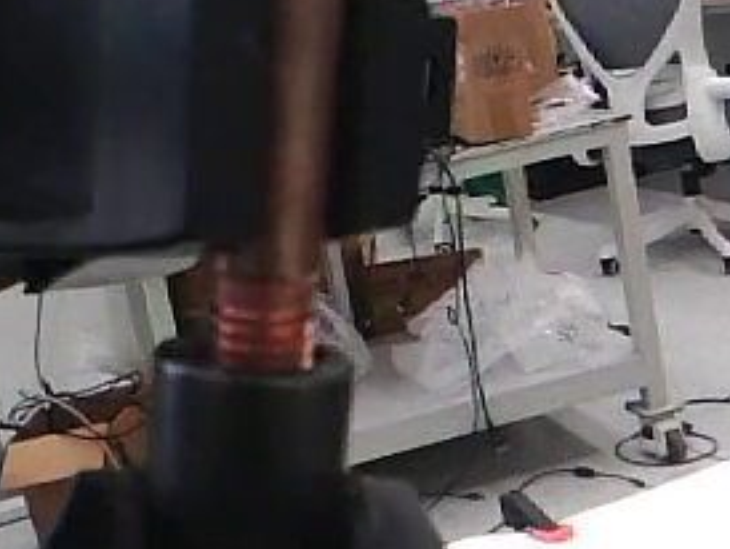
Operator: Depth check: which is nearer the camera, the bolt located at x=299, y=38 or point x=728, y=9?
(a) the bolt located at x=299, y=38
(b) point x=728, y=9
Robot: a
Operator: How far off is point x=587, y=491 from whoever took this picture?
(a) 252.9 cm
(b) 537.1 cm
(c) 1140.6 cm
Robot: a
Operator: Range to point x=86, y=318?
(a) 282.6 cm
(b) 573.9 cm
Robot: a
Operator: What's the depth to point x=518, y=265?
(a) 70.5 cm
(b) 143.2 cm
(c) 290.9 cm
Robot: c
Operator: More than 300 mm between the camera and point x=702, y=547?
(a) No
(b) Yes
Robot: b
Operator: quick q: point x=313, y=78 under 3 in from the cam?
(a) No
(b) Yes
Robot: a
